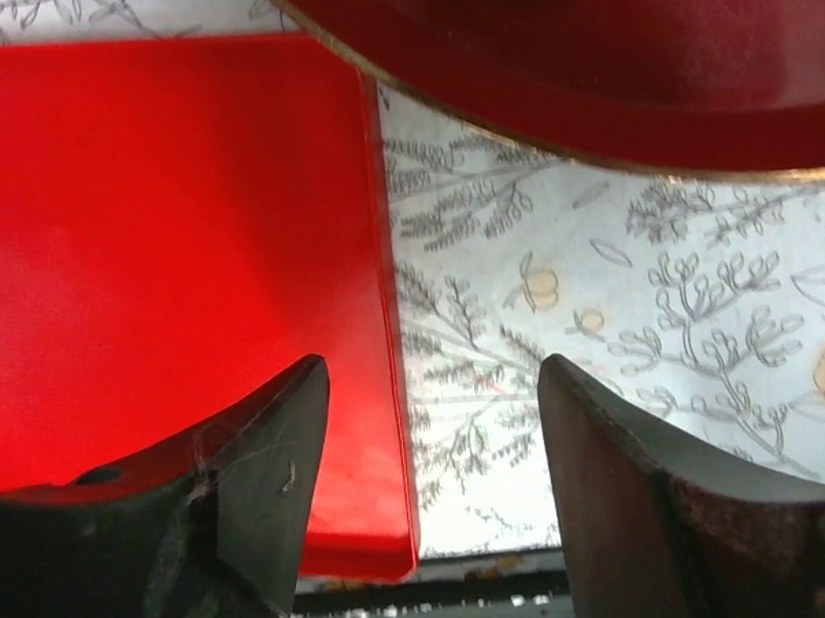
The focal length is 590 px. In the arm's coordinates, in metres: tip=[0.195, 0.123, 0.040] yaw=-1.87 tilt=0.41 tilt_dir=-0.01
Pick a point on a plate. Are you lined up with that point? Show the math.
Plate: at (672, 113)
Spot straight below the gripper: (449, 298)
Error right in the image ≈ 0.054 m
Error up in the image ≈ 0.059 m
Image right, in the arm's axes = (cos(yaw), sin(yaw)) = (cos(-1.87), sin(-1.87)) = (-0.295, -0.956)
Image up, in the arm's axes = (-sin(yaw), cos(yaw)) = (0.956, -0.295)
Move = error right * image right + error up * image up = 0.054 * (-0.295, -0.956) + 0.059 * (0.956, -0.295) = (0.040, -0.069) m
Target = tip + move = (0.195, 0.123) + (0.040, -0.069) = (0.235, 0.054) m
Distance to move = sqrt(0.040^2 + (-0.069)^2) = 0.080 m
Lined up (within 0.02 m)? 0.080 >= 0.02, so no
